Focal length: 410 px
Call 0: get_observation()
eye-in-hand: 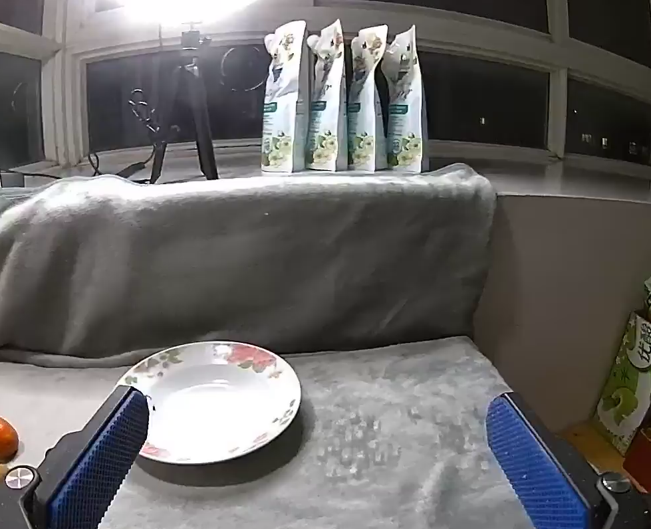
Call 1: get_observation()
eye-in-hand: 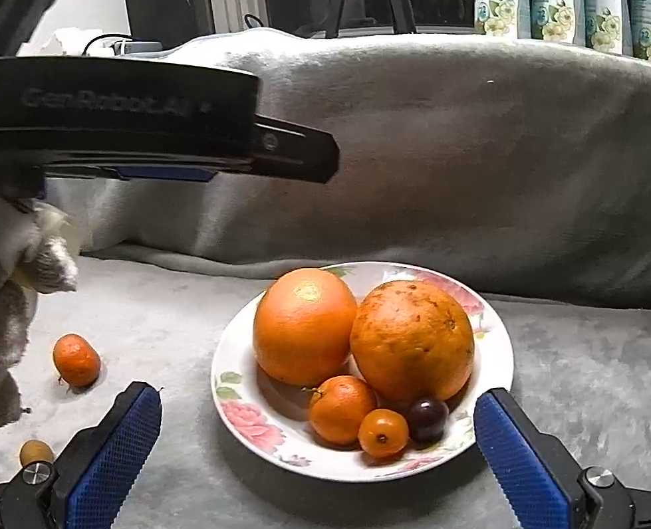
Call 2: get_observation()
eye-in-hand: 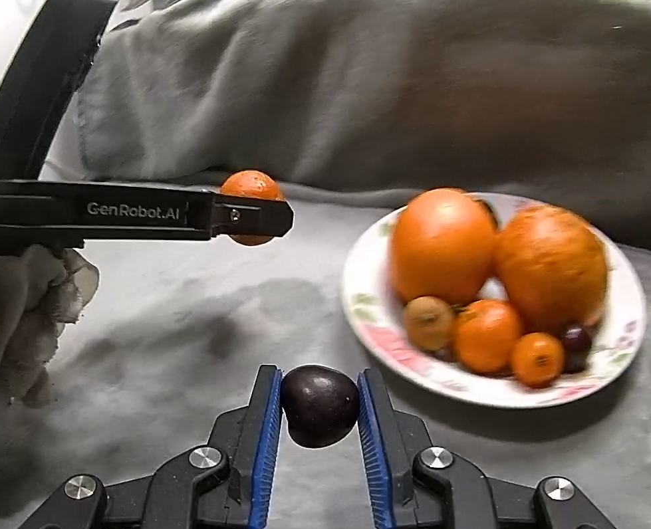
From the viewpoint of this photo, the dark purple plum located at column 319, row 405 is 0.11m away.
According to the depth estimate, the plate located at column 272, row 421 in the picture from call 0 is 0.33m from the camera.
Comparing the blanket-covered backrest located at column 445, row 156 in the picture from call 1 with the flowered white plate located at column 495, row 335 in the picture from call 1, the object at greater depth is the blanket-covered backrest.
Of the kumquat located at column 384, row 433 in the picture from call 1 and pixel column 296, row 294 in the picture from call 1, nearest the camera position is the kumquat located at column 384, row 433 in the picture from call 1.
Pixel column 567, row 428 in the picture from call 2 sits 0.16m from the camera.
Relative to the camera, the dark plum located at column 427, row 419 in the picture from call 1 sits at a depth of 0.18m.
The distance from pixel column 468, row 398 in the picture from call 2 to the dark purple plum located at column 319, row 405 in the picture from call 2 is 0.08m.
